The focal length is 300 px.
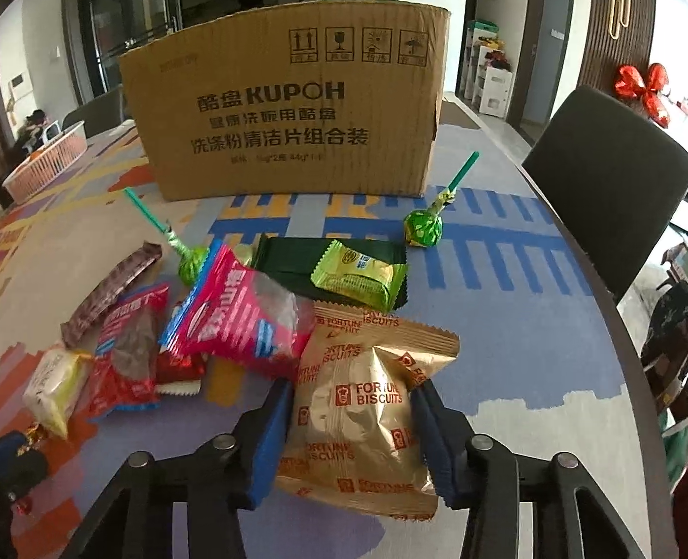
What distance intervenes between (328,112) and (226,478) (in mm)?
200

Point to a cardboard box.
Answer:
[289,116]

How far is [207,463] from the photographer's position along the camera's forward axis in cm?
6.2

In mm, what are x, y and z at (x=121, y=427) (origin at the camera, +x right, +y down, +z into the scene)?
(-118, 74, 112)

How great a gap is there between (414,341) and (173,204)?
0.813 ft

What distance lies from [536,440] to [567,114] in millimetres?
719

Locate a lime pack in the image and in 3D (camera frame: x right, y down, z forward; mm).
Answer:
(358, 274), at (7, -2, 147)

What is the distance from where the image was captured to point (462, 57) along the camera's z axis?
295.8 cm

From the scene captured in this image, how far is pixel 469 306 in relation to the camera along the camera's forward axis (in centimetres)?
16.1

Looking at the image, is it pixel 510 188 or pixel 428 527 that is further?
pixel 510 188

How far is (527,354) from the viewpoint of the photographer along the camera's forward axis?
13.9 cm

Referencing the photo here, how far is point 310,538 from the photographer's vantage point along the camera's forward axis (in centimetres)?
8.6

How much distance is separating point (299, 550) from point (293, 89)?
243mm

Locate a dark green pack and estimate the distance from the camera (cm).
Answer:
[299, 259], 17.3 cm

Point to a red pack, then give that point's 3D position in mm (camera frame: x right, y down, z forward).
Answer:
(127, 348), at (-113, 33, 126)

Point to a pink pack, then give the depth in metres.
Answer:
[245,309], 0.123 metres

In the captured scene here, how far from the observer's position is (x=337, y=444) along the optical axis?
0.285ft

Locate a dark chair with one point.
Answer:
[609,180]

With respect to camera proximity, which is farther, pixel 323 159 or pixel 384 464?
pixel 323 159

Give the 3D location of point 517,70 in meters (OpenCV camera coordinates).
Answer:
(1.810, -2.299, 2.278)

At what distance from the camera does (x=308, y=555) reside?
0.08 metres

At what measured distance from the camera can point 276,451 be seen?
81mm
